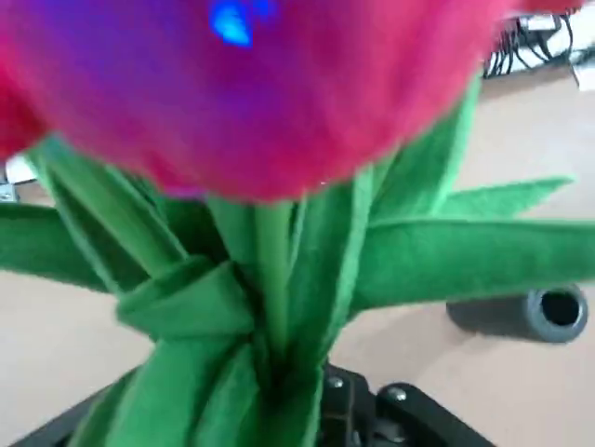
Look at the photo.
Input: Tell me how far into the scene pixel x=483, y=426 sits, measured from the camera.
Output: The camera is 602mm from pixel x=483, y=426.
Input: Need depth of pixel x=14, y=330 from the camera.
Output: It's roughly 553mm from the lens.
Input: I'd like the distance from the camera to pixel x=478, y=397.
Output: I'd say 612mm.
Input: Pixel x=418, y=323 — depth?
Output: That's 628mm.
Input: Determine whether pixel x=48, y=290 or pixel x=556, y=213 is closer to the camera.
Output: That would be pixel x=48, y=290.
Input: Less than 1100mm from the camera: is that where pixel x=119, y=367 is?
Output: yes
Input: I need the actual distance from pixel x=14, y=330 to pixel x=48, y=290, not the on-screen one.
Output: It comes to 73mm.
